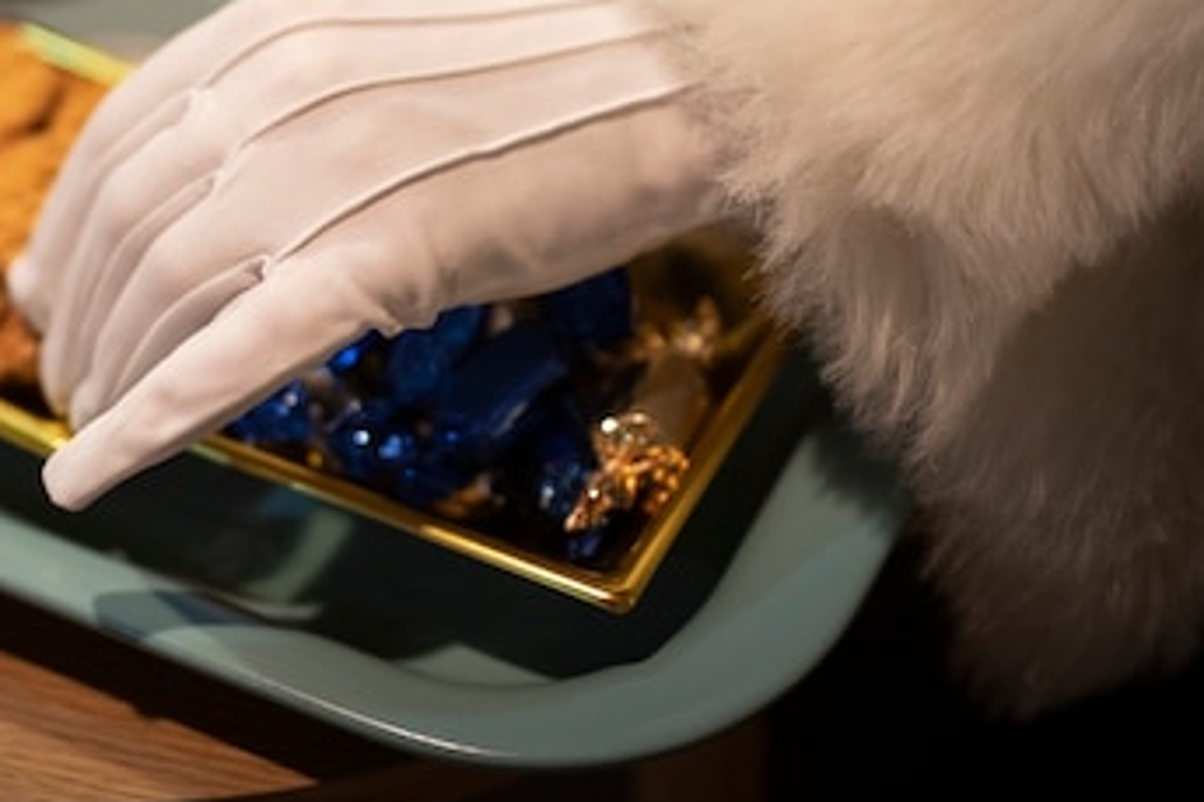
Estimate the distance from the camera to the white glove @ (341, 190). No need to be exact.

27 in

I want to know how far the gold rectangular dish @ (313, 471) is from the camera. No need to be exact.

28 in

